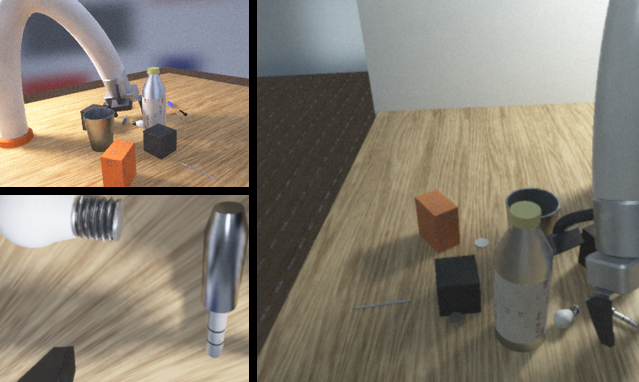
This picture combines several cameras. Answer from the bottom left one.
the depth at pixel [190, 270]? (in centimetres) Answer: about 8.9 centimetres
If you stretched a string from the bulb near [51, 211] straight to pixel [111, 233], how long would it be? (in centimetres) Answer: about 1.6 centimetres
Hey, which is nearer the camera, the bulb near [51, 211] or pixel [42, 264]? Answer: the bulb near [51, 211]
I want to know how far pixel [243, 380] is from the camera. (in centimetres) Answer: about 12.9 centimetres
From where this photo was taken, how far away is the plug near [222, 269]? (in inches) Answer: about 2.8 inches
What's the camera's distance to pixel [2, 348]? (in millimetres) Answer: about 150 millimetres
